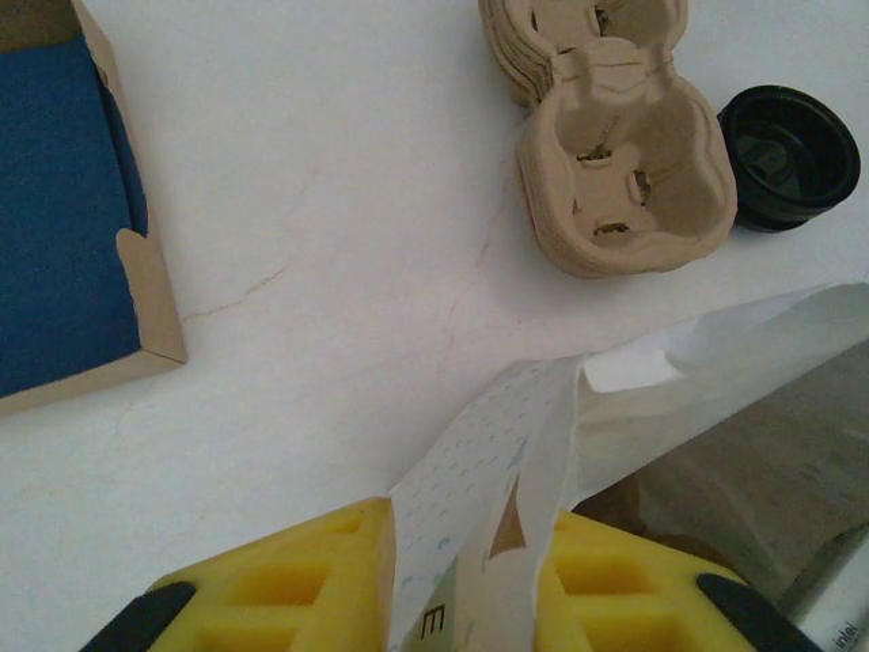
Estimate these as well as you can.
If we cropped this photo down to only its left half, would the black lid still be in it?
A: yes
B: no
B
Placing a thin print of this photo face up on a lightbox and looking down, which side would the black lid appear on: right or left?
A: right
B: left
A
